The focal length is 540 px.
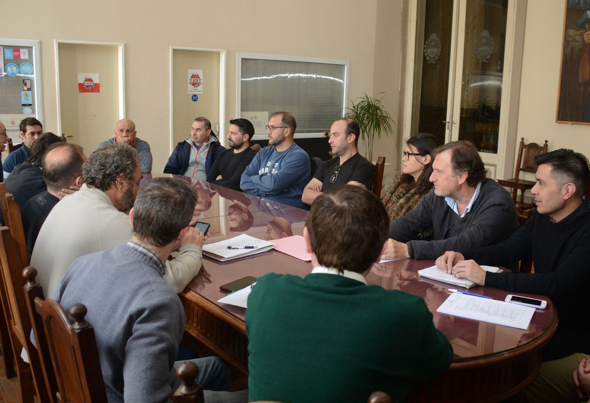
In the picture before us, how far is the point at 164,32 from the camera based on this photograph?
249 inches

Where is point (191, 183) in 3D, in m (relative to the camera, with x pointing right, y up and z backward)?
(-0.83, 0.15, -4.28)

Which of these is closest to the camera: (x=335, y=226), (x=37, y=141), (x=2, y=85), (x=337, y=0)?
(x=335, y=226)

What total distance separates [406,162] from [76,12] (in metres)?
4.32

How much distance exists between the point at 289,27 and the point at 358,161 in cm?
397

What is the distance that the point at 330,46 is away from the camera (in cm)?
769

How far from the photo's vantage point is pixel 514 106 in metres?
7.18

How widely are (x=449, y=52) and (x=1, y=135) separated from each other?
6.01 metres

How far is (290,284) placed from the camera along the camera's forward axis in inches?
46.8

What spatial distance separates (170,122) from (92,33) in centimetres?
132

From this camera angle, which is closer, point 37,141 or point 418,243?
point 418,243

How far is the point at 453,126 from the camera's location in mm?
7849

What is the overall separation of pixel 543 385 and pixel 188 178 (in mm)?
3439

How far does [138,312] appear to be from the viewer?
4.28ft

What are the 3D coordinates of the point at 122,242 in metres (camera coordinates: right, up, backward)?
(-0.61, -0.14, -1.89)

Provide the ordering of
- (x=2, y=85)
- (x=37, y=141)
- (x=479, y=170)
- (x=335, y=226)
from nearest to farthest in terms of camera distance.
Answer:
(x=335, y=226) < (x=479, y=170) < (x=37, y=141) < (x=2, y=85)

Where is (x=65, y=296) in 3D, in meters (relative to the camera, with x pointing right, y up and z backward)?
(-0.63, -0.26, -1.47)

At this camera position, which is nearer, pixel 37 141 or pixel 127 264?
pixel 127 264

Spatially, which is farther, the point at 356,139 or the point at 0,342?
the point at 356,139

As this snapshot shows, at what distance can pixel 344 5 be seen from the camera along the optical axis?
7680mm

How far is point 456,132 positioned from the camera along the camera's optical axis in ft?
25.7

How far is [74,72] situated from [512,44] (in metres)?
5.43

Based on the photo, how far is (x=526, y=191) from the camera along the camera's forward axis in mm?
7007
